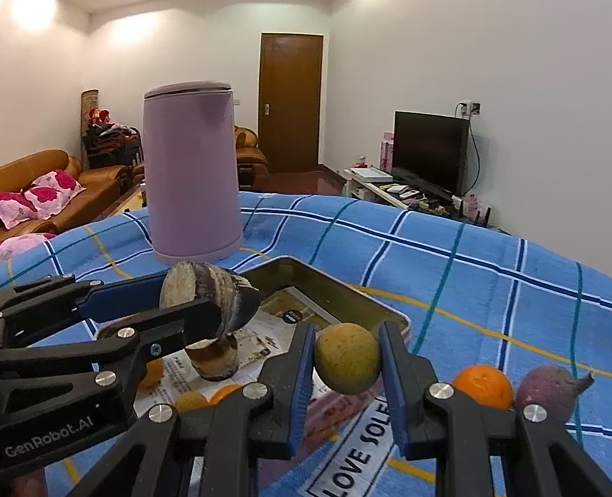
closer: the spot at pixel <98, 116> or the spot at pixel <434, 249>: the spot at pixel <434, 249>
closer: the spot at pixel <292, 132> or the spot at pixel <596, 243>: the spot at pixel <596, 243>
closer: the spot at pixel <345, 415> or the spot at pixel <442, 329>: the spot at pixel <345, 415>
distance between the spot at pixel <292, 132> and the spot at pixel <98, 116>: 273.0 cm
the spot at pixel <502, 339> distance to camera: 23.8 cm
